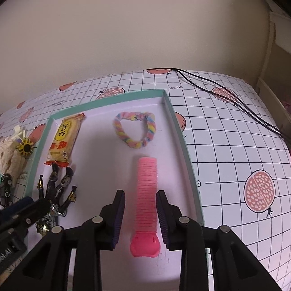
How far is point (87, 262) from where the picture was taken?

Maybe 1.6 in.

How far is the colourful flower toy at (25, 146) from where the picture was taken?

Maybe 7.9 in.

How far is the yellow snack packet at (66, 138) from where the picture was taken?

Maybe 7.4 in.

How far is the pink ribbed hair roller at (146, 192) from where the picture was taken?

Maybe 5.3 in.

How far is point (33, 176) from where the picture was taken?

Maybe 6.4 in.

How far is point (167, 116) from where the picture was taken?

Maybe 8.6 in.

